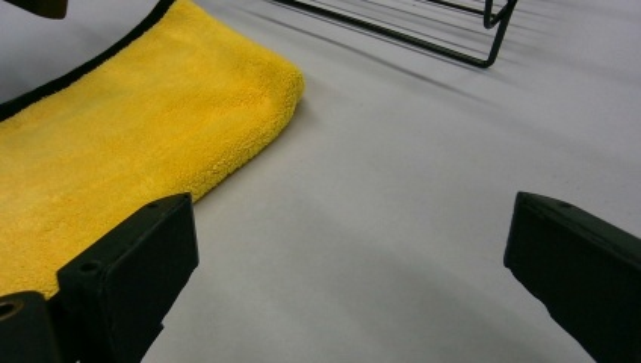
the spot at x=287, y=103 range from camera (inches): 7.0
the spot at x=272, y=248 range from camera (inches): 5.8
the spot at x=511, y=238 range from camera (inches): 3.5
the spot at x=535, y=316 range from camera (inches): 4.6
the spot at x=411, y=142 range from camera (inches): 6.7
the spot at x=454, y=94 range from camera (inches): 7.4
